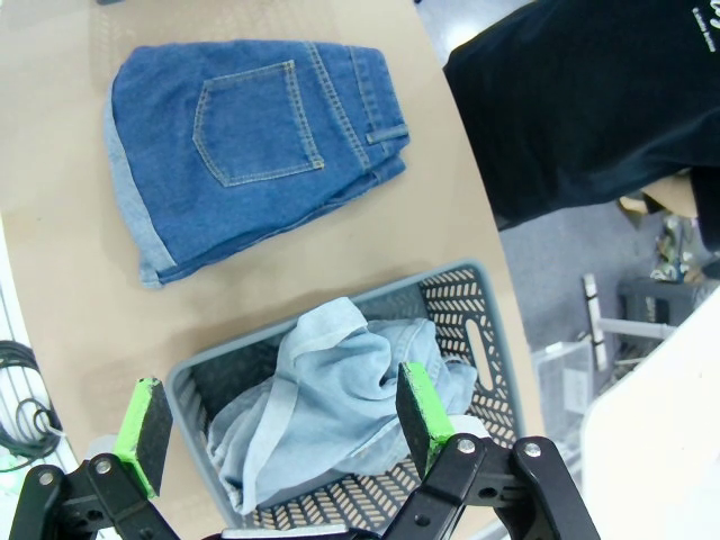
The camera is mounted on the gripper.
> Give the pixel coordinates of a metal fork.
This image doesn't seem to have a metal fork in it.
